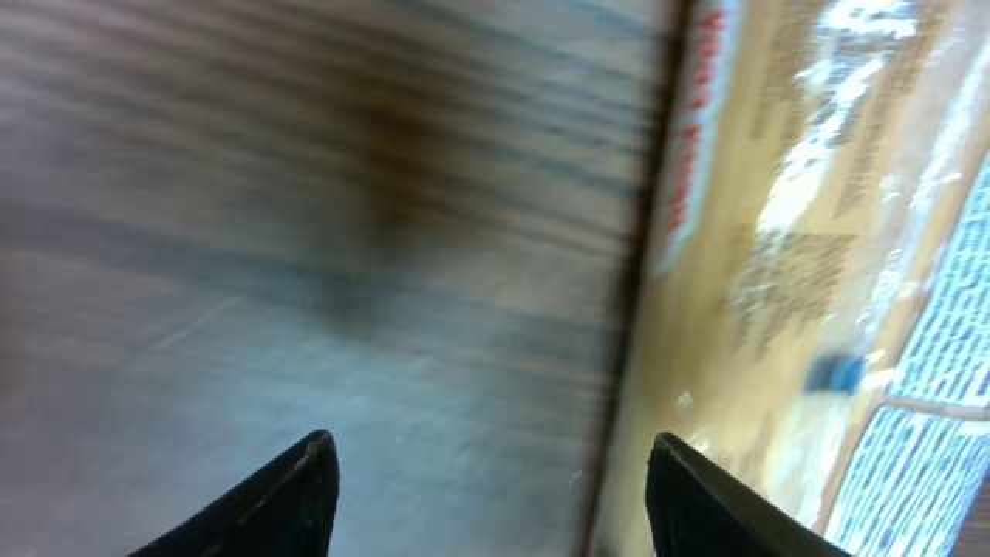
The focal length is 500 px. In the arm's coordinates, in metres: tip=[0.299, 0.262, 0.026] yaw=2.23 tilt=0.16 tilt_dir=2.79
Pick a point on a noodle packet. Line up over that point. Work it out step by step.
Noodle packet: at (774, 232)
Going straight down, the gripper lands at: (472, 366)
Offset right in the picture ≈ 0.072 m
Offset up in the picture ≈ 0.034 m
Picture right, in the arm's axes = (cos(yaw), sin(yaw)) = (cos(2.23), sin(2.23)) = (-0.612, 0.790)
Picture up, in the arm's axes = (-sin(yaw), cos(yaw)) = (-0.790, -0.612)
Move = offset right × picture right + offset up × picture up = 0.072 × (-0.612, 0.790) + 0.034 × (-0.790, -0.612) = (-0.071, 0.036) m
Goal = tip + move = (0.299, 0.262) + (-0.071, 0.036) = (0.228, 0.298) m
Length of the move = √((-0.071)² + 0.036²) = 0.080 m
Already lined up (within 0.02 m)? 0.080 ≥ 0.02, so no
